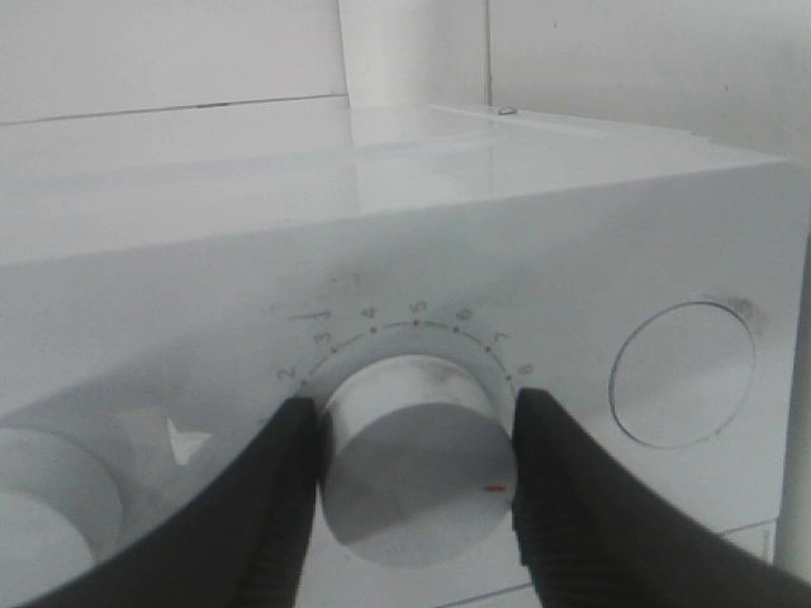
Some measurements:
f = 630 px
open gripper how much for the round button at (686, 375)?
3.5 centimetres.

